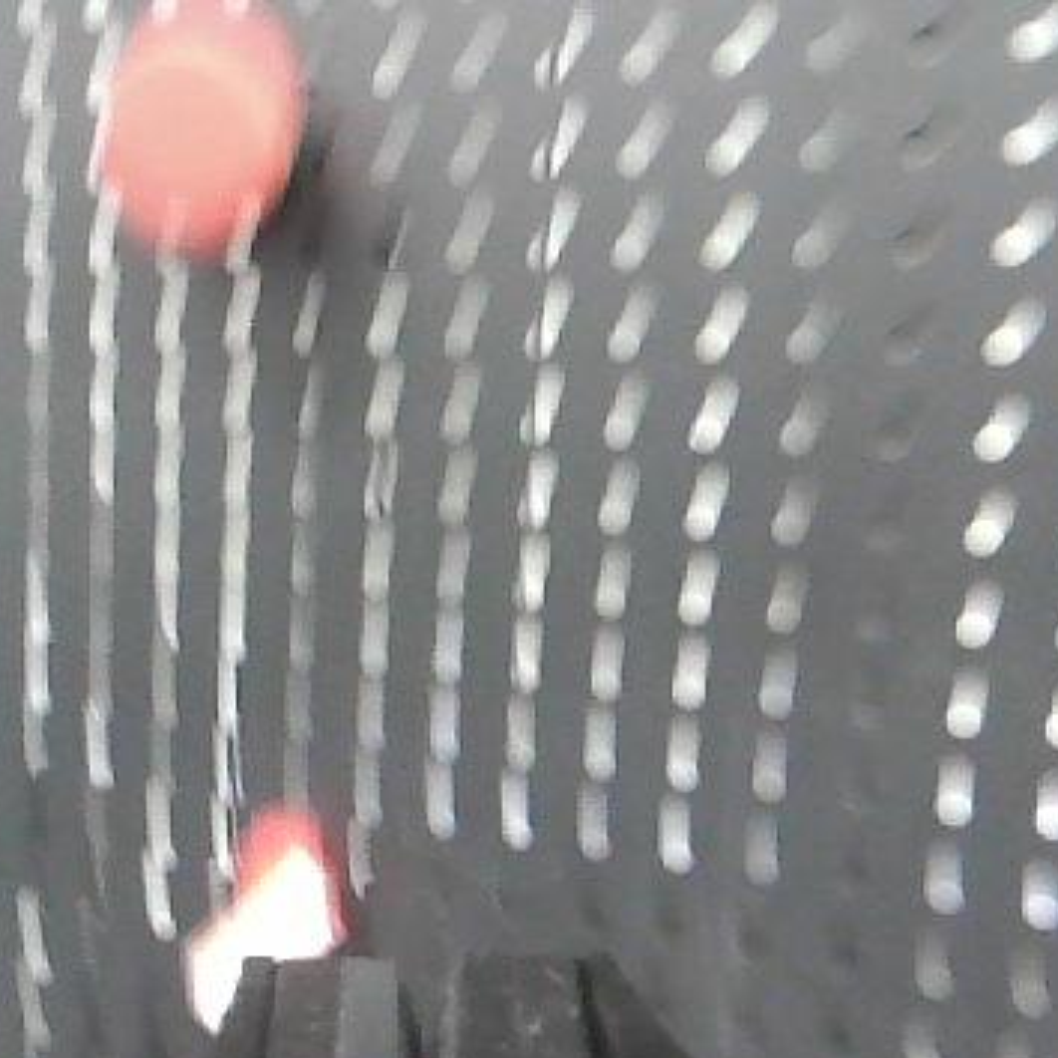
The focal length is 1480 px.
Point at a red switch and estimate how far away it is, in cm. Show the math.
Location: (201, 135)
Endpoints: (109, 108), (298, 142)
Size in pixels = sqrt((298 - 109)^2 + (142 - 108)^2) = 192 px
Physical size: about 3.7 cm
Depth = focal length * physical size / size in pixels = 1480 * 3.7 / 192 = 28.5 cm
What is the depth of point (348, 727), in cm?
30.1
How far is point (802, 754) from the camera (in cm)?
26.9
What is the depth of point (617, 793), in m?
0.283
